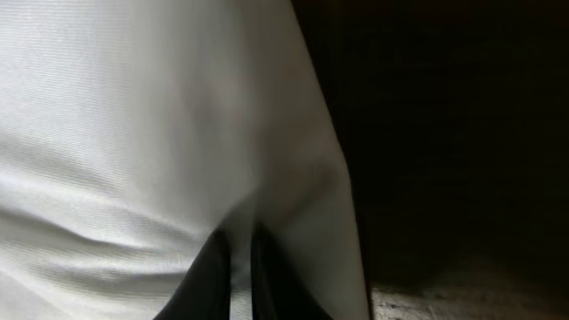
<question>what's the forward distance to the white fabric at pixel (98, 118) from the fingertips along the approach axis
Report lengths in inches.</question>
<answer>0.8 inches</answer>
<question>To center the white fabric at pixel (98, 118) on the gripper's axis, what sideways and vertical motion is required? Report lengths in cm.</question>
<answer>Left: 3.7 centimetres / up: 3.0 centimetres</answer>
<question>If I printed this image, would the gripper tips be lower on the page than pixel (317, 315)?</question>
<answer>No</answer>
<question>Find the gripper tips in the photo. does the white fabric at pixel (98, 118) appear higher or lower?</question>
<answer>Higher</answer>
